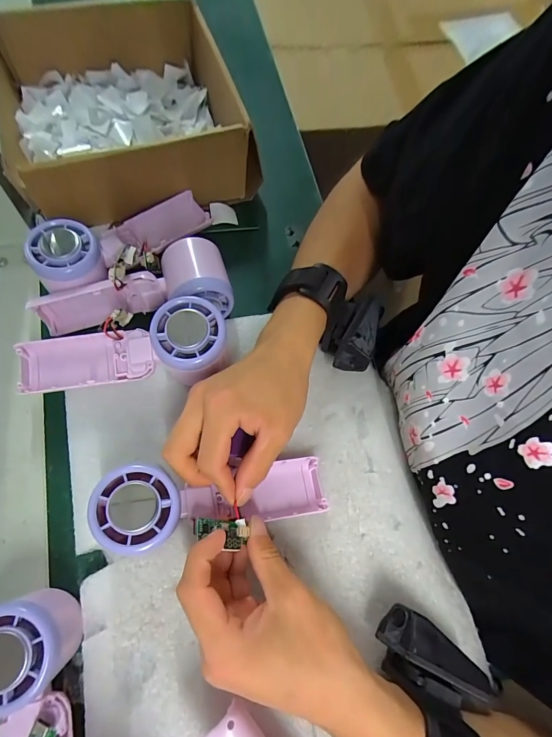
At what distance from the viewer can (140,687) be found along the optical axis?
194 mm

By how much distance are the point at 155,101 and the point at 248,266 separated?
8.45 inches

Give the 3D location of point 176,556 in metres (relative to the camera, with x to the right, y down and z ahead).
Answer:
(-0.074, 0.141, 0.233)

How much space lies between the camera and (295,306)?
0.278 meters

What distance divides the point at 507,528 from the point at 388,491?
83mm

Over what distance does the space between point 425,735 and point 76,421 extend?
30.3cm

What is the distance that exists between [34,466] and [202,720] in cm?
22.2

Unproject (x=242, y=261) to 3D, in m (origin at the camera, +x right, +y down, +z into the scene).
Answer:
(-0.038, -0.108, 0.378)

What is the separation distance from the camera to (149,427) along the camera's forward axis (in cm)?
26.9

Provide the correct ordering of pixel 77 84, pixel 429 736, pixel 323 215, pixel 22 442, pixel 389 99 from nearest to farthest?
pixel 429 736 < pixel 22 442 < pixel 323 215 < pixel 77 84 < pixel 389 99

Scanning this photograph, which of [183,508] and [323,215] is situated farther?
[323,215]

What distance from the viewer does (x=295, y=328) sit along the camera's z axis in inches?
10.57

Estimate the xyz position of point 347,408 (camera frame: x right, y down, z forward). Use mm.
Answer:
(60, 38, 299)

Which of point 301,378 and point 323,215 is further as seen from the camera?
point 323,215

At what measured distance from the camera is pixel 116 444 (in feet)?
0.853

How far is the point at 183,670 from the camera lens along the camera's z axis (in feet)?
0.666

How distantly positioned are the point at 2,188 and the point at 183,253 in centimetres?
15.8

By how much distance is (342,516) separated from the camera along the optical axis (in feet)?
0.860

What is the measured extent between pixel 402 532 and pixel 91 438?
0.256 metres

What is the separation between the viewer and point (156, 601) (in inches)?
8.57

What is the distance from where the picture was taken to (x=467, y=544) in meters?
0.227

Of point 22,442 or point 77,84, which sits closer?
point 22,442

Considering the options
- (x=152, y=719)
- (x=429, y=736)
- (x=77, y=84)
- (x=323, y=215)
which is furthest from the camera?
(x=77, y=84)
